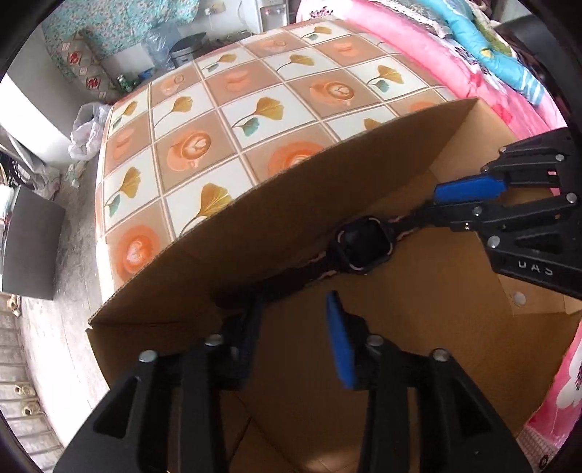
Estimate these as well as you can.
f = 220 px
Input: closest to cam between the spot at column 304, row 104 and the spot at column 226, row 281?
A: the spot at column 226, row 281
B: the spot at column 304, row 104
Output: A: the spot at column 226, row 281
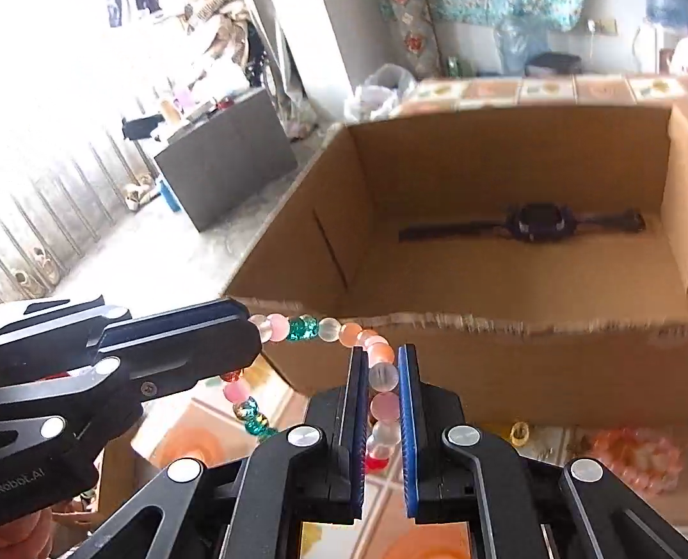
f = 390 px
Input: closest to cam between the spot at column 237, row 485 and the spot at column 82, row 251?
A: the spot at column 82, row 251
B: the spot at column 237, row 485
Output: B: the spot at column 237, row 485
